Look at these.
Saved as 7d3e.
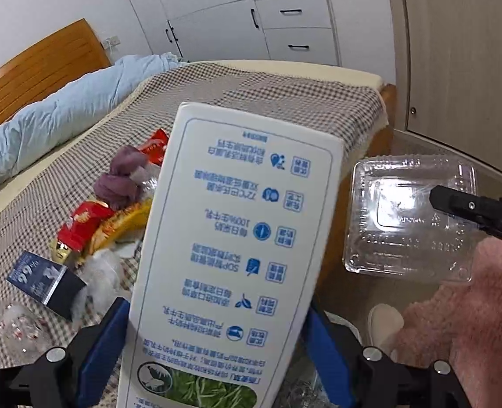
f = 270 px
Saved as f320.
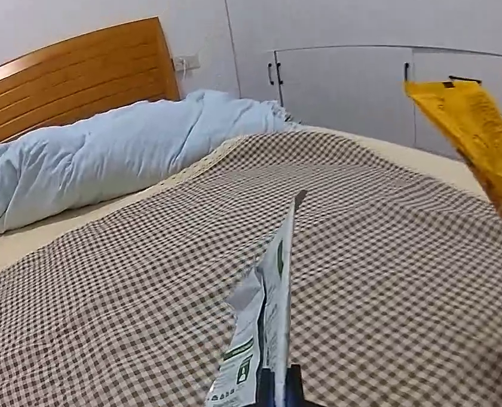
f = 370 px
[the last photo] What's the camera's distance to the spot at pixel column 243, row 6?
It's about 77.0 inches away.
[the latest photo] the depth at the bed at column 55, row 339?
Looks like 16.4 inches.
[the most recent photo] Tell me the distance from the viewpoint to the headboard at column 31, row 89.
Looks like 62.1 inches.
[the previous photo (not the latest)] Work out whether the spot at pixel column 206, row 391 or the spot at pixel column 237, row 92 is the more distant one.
The spot at pixel column 237, row 92 is further.
